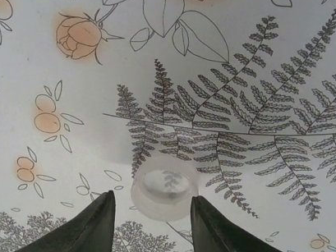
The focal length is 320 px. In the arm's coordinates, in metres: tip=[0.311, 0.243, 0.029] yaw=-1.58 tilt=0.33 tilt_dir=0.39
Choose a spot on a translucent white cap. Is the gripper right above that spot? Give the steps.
Translucent white cap: pixel (164, 191)
Where the gripper would land: (157, 178)
Gap right in the image ~ 0.004 m
Gap up in the image ~ -0.008 m
Image right, in the arm's axes = (cos(yaw), sin(yaw)) = (cos(-1.58), sin(-1.58)) = (-0.009, -1.000)
Image up, in the arm's axes = (-sin(yaw), cos(yaw)) = (1.000, -0.009)
Move = gap right * image right + gap up * image up = 0.004 * (-0.009, -1.000) + (-0.008) * (1.000, -0.009) = (-0.008, -0.004) m
Goal = tip + move = (0.311, 0.243) + (-0.008, -0.004) = (0.303, 0.239) m
Distance to move = sqrt((-0.008)**2 + (-0.004)**2) = 0.009 m
Lined up (within 0.02 m)? 0.009 < 0.02, so yes
